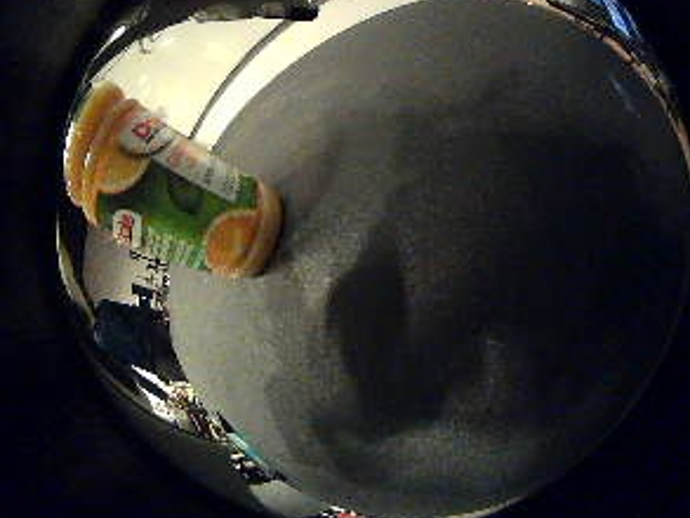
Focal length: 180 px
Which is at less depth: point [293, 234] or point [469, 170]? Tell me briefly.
Point [469, 170], I think.
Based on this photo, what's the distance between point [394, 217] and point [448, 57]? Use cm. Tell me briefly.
Close to 14.5 cm.
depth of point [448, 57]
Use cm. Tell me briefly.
Close to 6.6 cm.
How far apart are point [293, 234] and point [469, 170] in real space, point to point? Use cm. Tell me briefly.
Approximately 10.2 cm.
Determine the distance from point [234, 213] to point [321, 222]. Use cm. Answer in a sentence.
I'd say 4.8 cm.
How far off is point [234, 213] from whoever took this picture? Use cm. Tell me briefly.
Approximately 8.7 cm.
